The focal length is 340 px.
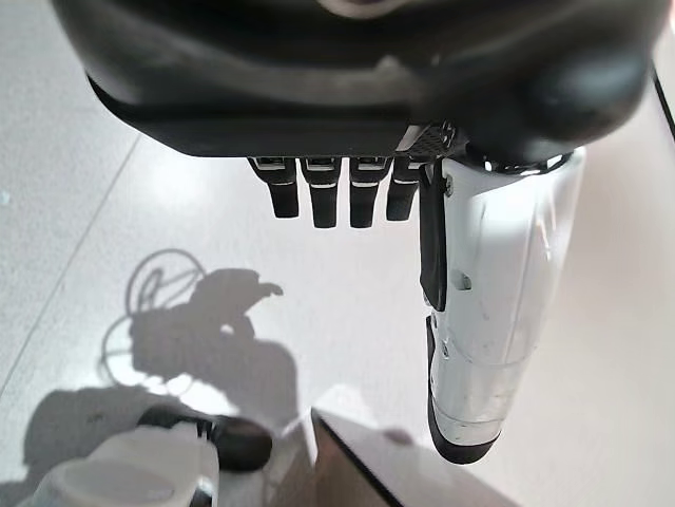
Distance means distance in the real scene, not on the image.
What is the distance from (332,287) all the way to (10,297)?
1.464ft

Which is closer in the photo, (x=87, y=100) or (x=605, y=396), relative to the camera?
(x=87, y=100)

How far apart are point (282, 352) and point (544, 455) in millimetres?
542

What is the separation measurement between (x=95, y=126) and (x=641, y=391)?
4.087 ft

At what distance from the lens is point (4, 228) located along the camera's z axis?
0.46m

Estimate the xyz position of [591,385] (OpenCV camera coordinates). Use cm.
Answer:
(53.2, 30.0, 74.3)

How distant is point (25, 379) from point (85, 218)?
8.70 inches

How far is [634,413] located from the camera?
776 mm

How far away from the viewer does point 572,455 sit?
0.67 m

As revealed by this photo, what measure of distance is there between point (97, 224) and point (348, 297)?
15.94 inches

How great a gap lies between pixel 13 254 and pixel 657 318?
134.9 cm

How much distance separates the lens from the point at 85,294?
0.47 metres

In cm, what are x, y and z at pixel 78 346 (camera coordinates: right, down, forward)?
(-35.6, 13.2, 45.2)

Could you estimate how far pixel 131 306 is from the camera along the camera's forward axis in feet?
1.60

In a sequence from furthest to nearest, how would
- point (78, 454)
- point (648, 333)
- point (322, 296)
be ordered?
point (648, 333) > point (322, 296) > point (78, 454)

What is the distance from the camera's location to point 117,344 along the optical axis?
1.538ft

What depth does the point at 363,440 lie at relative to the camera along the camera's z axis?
55.5cm

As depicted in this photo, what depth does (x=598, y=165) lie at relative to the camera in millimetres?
949

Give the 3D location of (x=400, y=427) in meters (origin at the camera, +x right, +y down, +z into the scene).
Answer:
(0.091, 0.306, 0.584)

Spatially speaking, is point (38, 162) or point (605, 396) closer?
point (38, 162)

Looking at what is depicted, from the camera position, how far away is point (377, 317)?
0.63 meters

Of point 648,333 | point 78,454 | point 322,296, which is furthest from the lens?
point 648,333

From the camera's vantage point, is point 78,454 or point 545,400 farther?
point 545,400
